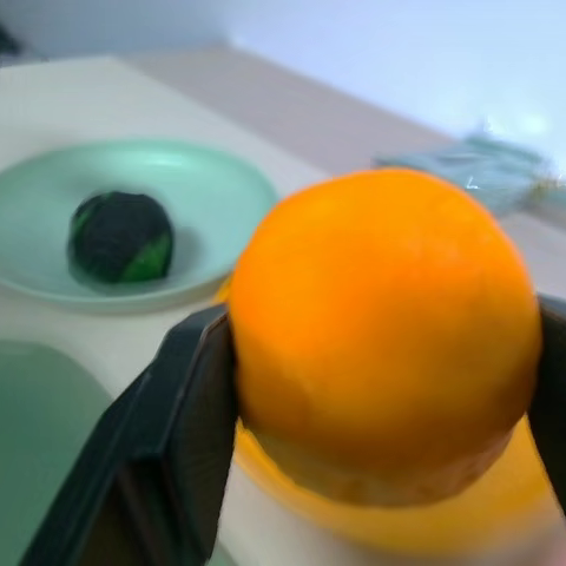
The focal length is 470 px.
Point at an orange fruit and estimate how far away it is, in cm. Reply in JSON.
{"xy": [383, 311], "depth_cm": 7.3}
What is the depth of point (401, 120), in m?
0.57
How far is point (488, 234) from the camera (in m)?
0.08
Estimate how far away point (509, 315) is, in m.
0.08
